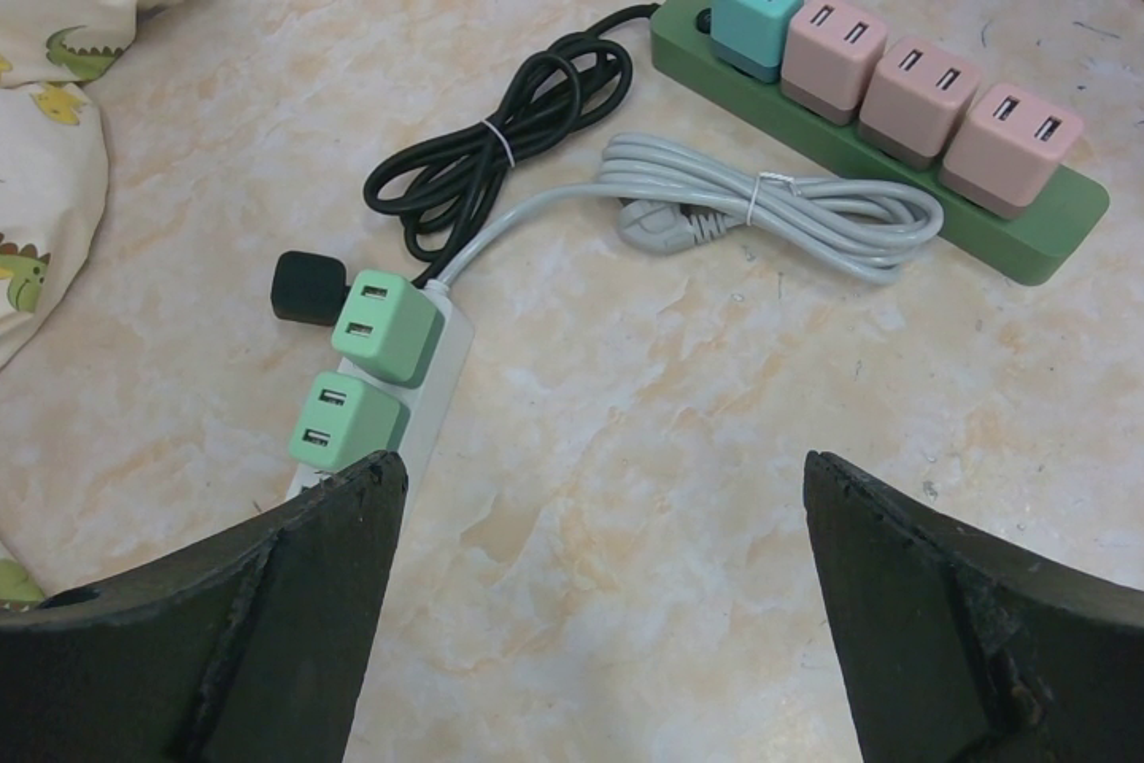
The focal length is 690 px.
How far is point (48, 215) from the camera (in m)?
0.395
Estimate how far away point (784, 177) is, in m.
0.341
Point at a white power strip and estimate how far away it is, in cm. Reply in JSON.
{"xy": [425, 398], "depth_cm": 33.6}
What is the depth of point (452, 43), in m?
0.440
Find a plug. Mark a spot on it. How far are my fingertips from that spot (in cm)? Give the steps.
Where the fingertips would meet: pixel (602, 471), depth ≈ 14.9 cm
Plug: pixel (1019, 134), depth ≈ 27.2 cm
Ahead = object depth - fingertip depth = 27.2 - 14.9 = 12.3 cm
Right of the fingertips ≈ 16.7 cm
Down from the fingertips ≈ -11.8 cm
Total distance = sqrt(ahead^2 + right^2 + down^2) = sqrt(12.3^2 + 16.7^2 + (-11.8)^2) = 23.9 cm
